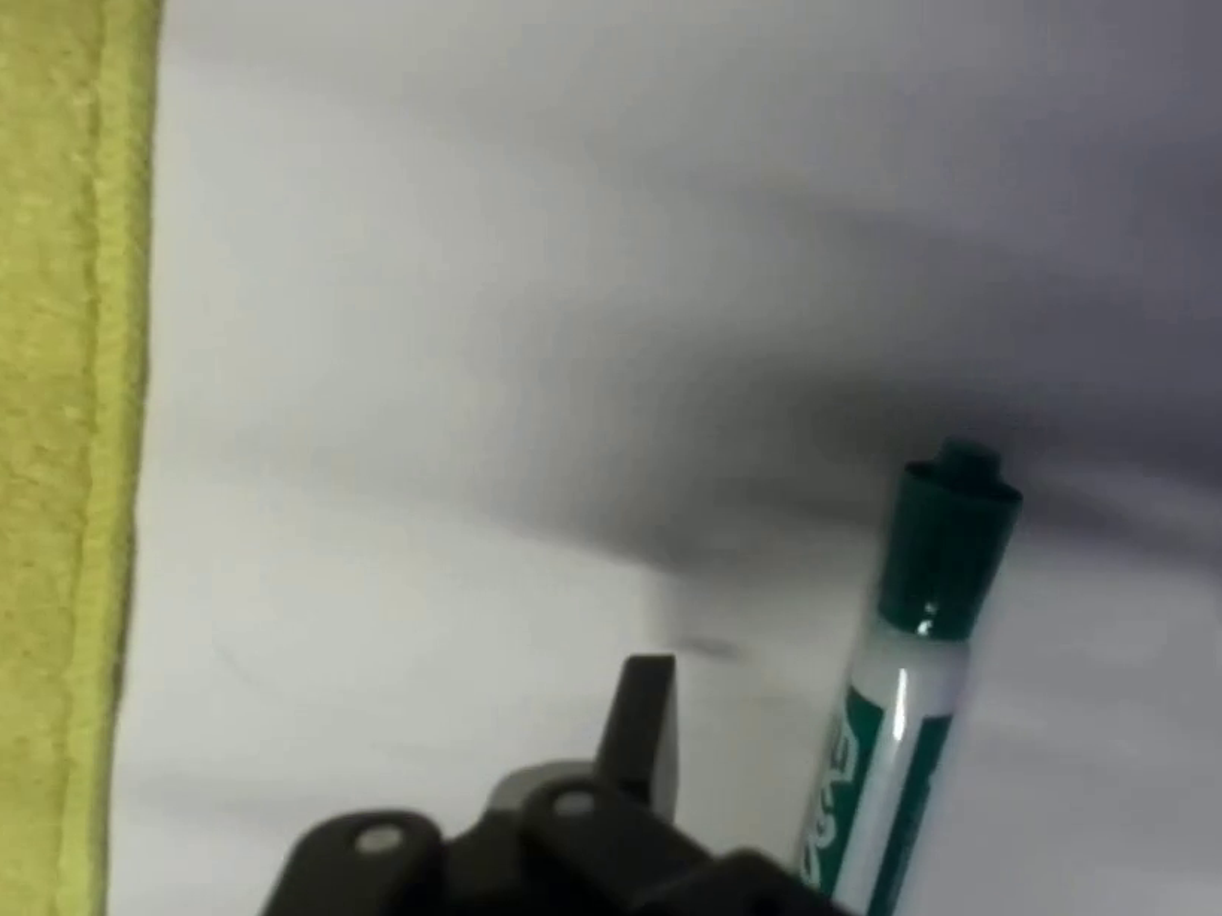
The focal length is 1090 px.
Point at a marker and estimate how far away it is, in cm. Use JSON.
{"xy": [957, 504], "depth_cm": 16.3}
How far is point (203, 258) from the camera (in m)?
0.155
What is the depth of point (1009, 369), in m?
0.168
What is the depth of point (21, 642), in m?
0.173
